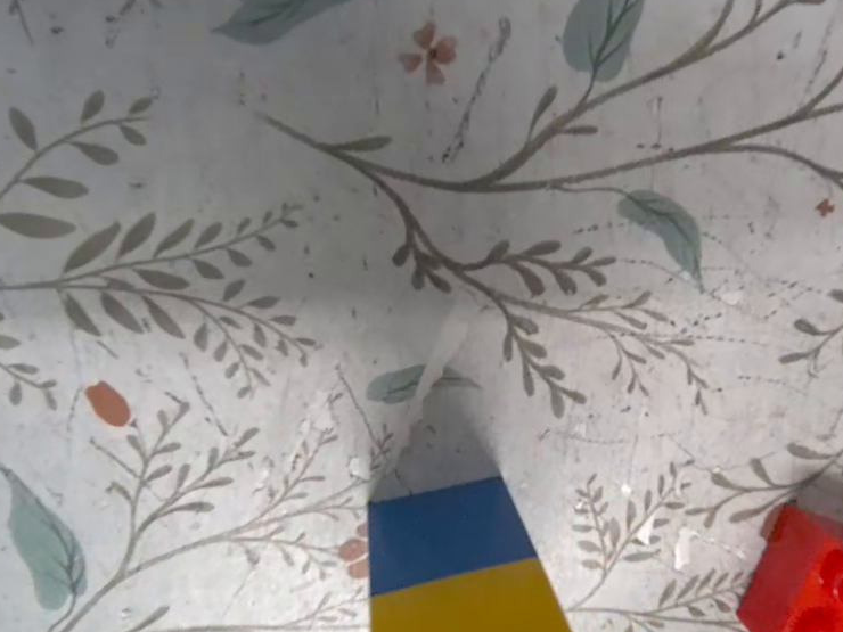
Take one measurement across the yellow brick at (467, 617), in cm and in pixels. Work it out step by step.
True size ~ 3.3 cm
Opposite edges: (372, 626), (560, 610)
Apparent size = sqrt((560 - 372)**2 + (626 - 610)**2) = 189 px
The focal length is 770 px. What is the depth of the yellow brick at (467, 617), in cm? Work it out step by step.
Distance from the camera = focal length * true size / apparent size = 770 * 3.3 / 189 = 13.4 cm
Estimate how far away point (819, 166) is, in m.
0.176
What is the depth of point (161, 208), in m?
0.149
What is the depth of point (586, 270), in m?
0.170
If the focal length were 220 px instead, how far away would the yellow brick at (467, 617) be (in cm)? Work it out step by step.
Distance from the camera = focal length * true size / apparent size = 220 * 3.3 / 189 = 3.8 cm
